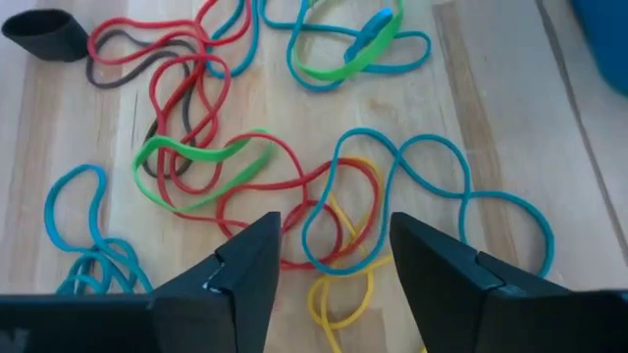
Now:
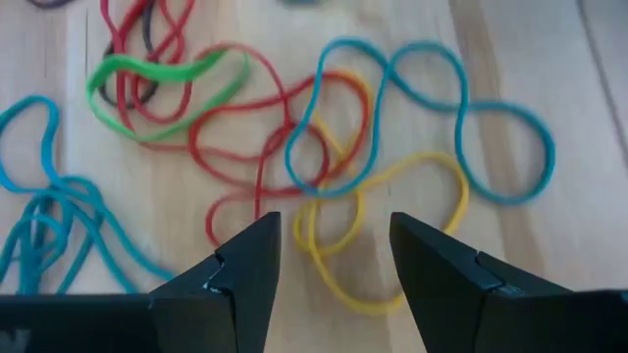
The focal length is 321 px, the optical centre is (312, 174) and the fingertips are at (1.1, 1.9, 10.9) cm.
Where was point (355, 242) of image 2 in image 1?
[362, 319]
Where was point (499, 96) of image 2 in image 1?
[500, 185]
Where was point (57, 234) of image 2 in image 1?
[96, 293]
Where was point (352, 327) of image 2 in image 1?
out of view
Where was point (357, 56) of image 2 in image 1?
[370, 145]
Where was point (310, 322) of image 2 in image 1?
out of view
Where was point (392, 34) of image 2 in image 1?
[402, 126]
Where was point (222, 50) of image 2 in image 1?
[250, 136]
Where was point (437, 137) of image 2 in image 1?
[442, 223]
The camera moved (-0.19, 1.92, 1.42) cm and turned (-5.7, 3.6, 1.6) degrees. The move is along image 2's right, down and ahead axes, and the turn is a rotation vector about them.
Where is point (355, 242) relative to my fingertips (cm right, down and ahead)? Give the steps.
Same point in image 1: (362, 319)
Lens distortion: small
With the camera's turn undone = (362, 319) rotated by (5.7, -3.6, -1.6) degrees = (343, 280)
Parallax in y = 280 - 242 = 38 px
Pixels from centre = 280 - 174 = 106 px
Depth = (focal length * move down - pixels from centre * move ahead) / parallax = (321 * 1.92 - 106 * 1.42) / 38 = (616.32 - 150.52) / 38 = 465.8 / 38 = 12.3 cm
Right of the camera = (x - centre x) * depth / focal length = (355 - 312) * 12.3 / 321 = 1.6 cm
Down from the camera = (y - centre y) * depth / focal length = (242 - 174) * 12.3 / 321 = 2.6 cm
From the fingertips = (right, down, depth) - fingertips = (1.6, 2.6, 12.3) - (1.1, 1.9, 10.9) = (0.5, 0.7, 1.4) cm
Would closing now pinch that exact spot? maybe
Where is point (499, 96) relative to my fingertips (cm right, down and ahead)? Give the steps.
Same point in image 1: (500, 185)
Lens distortion: small
With the camera's turn undone = (500, 185) rotated by (5.7, -3.6, -1.6) degrees = (474, 148)
Parallax in y = 148 - 96 = 52 px
Pixels from centre = 148 - 174 = -26 px
Depth = (focal length * move down - pixels from centre * move ahead) / parallax = (321 * 1.92 - (-26) * 1.42) / 52 = (616.32 - (-36.92)) / 52 = 653.24 / 52 = 12.6 cm
Right of the camera ~ 7.5 cm
Down from the camera ~ -3.1 cm
From the fingertips = (right, down, depth) - fingertips = (7.5, -3.1, 12.6) - (1.1, 1.9, 10.9) = (6.4, -5.0, 1.7) cm
Would closing now pinch that exact spot? no
